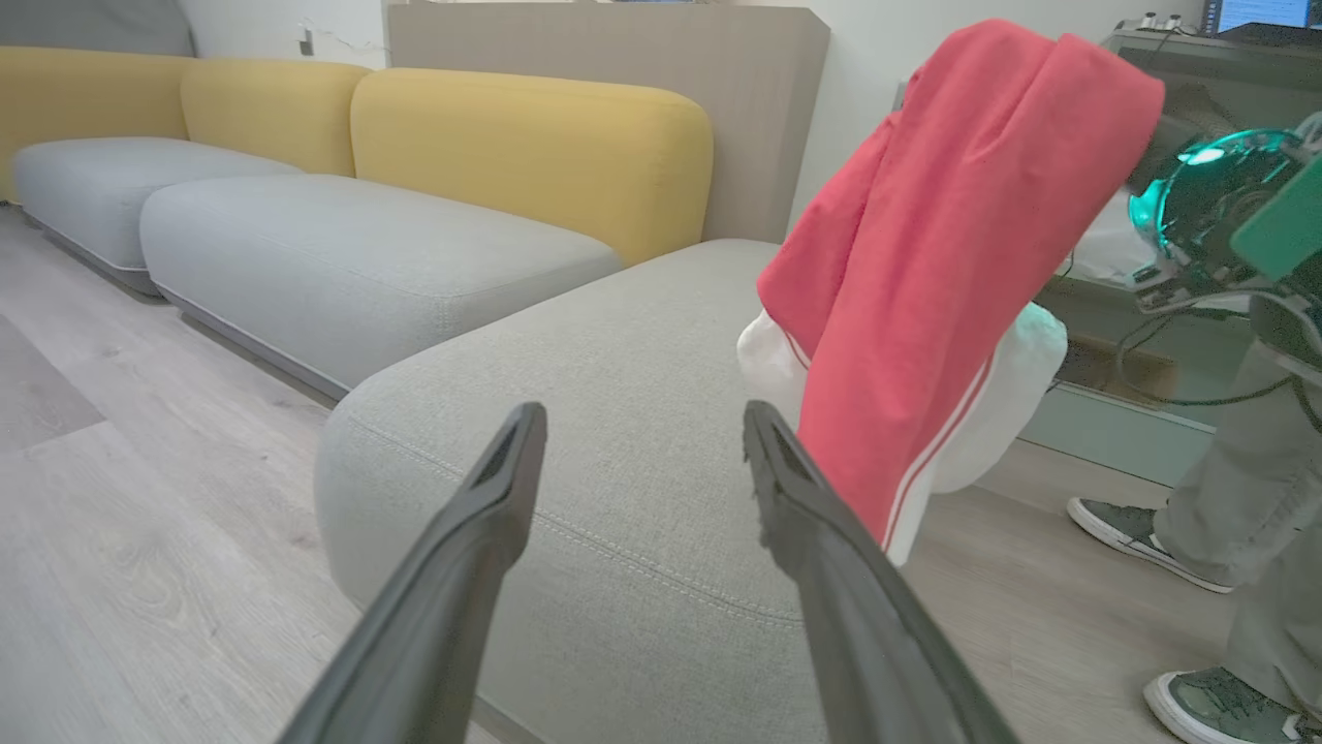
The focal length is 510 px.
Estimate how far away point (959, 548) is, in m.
0.890
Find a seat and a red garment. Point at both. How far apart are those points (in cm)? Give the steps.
Seat: pixel (153, 163), depth ≈ 139.8 cm
Red garment: pixel (938, 230), depth ≈ 21.1 cm
Gap in the image plane ≈ 166.2 cm
Depth gap = 139.8 − 21.1 = 118.7 cm
Distance = √(gap in the image plane² + depth gap²) = √(166.2² + 118.7²) = 204.2 cm
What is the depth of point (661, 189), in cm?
117.2
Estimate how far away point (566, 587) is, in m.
0.380
